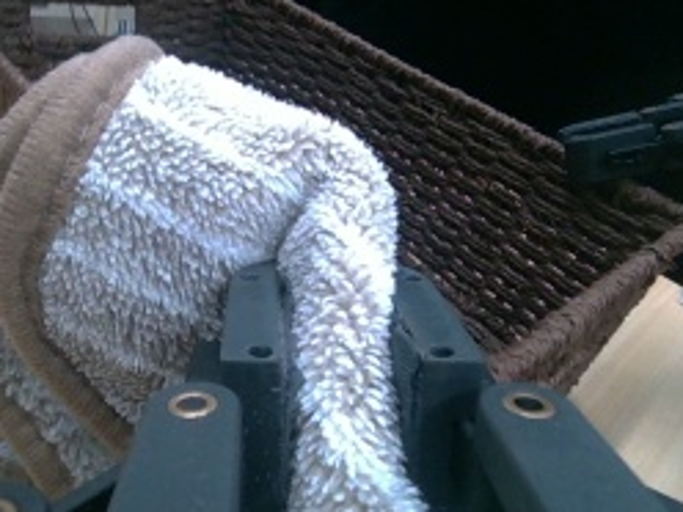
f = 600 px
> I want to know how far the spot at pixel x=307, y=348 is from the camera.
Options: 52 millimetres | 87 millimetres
87 millimetres
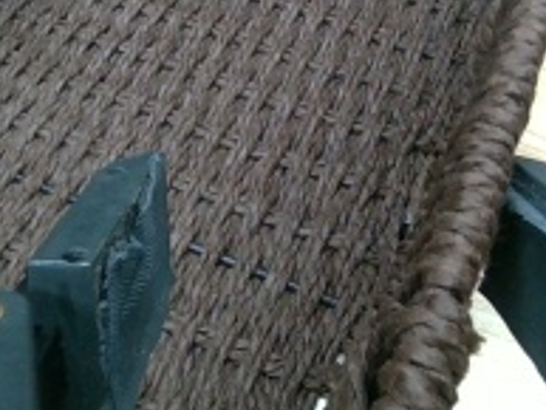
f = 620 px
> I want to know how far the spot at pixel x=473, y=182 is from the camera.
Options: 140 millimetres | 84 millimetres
84 millimetres
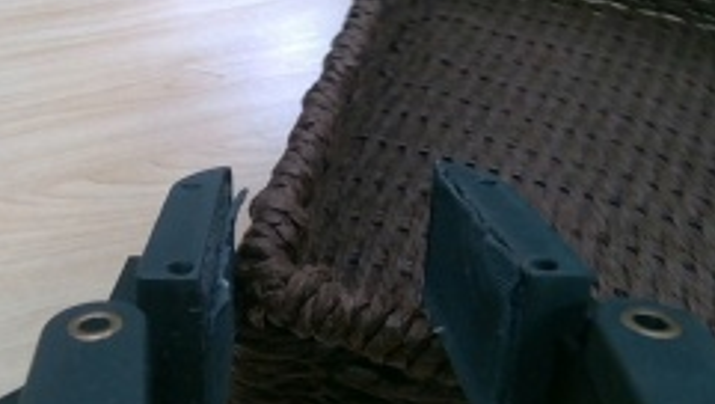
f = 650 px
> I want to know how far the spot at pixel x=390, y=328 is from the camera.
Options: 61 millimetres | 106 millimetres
106 millimetres
